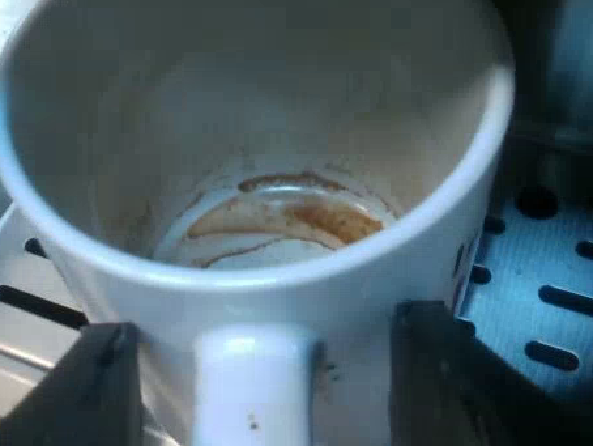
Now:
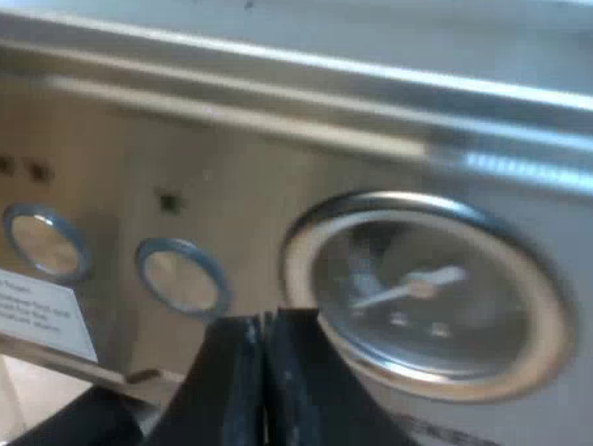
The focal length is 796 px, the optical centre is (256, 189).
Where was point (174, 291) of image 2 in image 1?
out of view
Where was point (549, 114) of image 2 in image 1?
out of view
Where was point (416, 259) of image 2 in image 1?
out of view
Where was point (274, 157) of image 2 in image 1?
out of view
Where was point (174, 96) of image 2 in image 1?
out of view
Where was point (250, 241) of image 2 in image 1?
out of view
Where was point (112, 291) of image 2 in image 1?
out of view
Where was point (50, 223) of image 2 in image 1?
out of view
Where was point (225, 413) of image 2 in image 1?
on the gripper
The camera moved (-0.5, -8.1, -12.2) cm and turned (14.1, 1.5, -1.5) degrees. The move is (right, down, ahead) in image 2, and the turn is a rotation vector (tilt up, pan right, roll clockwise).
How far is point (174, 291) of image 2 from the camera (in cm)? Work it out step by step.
Same point in image 1: out of view, so can't triangulate
Depth ≈ 15.3 cm
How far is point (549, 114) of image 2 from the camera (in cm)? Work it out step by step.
Same point in image 1: out of view, so can't triangulate
Depth ≈ 10.1 cm
